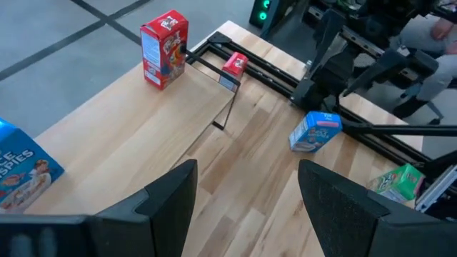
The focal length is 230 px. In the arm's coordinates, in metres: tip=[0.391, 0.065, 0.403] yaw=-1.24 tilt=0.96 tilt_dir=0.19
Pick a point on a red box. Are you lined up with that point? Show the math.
Red box: at (164, 31)
Spot straight below the gripper: below the picture
Offset right in the picture: about -0.089 m
Offset up in the picture: about 0.284 m
Picture right, in the arm's axes = (cos(yaw), sin(yaw)) = (cos(-1.24), sin(-1.24)) = (0.325, -0.946)
Picture up, in the arm's axes = (-sin(yaw), cos(yaw)) = (0.946, 0.325)
Move = offset right * picture right + offset up * picture up = -0.089 * (0.325, -0.946) + 0.284 * (0.946, 0.325) = (0.240, 0.176) m
Target = tip + move = (0.391, 0.065) + (0.240, 0.176) = (0.631, 0.241) m
Distance to move = sqrt(0.240^2 + 0.176^2) = 0.298 m
Lined up (within 0.02 m)? 0.298 >= 0.02, so no
